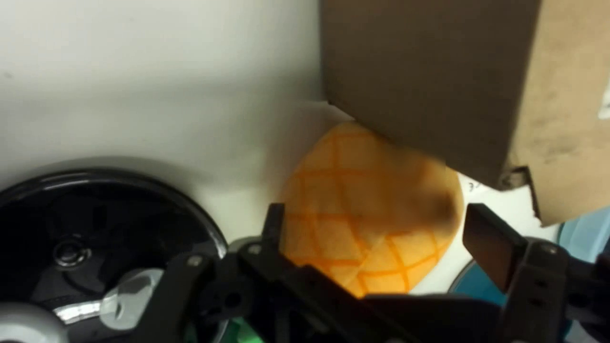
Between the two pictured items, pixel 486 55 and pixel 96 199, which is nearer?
pixel 486 55

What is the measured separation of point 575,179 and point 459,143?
0.04 metres

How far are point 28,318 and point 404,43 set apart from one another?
0.17m

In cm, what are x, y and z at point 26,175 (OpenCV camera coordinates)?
(-10.8, 0.1, 13.5)

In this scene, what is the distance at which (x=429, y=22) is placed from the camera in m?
0.10

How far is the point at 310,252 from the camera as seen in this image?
0.512ft

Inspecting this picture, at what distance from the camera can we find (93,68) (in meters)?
0.13

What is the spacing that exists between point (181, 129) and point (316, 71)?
0.231 feet

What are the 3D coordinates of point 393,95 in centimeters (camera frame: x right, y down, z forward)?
(3.2, -2.8, 12.8)

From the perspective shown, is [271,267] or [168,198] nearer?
[271,267]

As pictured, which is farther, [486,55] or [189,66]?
[189,66]

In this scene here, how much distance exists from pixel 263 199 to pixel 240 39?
84mm

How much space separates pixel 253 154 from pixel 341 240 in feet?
0.21

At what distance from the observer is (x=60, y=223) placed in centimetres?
13.9

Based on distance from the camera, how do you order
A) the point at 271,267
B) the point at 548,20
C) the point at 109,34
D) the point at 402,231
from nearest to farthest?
1. the point at 548,20
2. the point at 271,267
3. the point at 109,34
4. the point at 402,231

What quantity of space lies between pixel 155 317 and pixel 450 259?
0.30 meters

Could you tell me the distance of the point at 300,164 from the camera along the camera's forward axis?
172 mm

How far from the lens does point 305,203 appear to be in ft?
0.52

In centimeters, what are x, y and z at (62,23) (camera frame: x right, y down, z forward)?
(-8.4, -5.1, 12.1)

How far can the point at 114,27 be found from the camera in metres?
0.13

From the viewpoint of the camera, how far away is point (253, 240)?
123mm

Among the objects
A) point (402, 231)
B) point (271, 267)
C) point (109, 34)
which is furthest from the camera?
point (402, 231)

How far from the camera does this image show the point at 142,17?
0.428 ft
